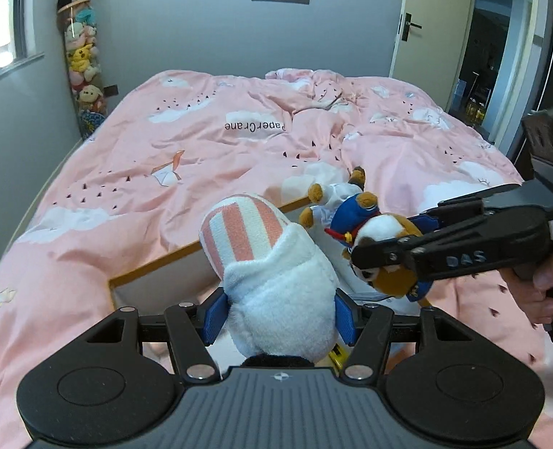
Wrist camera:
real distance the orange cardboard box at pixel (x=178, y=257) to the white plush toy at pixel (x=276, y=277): 196 millimeters
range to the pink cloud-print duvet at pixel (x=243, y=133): 679 millimeters
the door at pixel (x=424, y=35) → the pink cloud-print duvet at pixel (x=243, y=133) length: 2071 millimeters
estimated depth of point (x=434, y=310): 88 millimeters
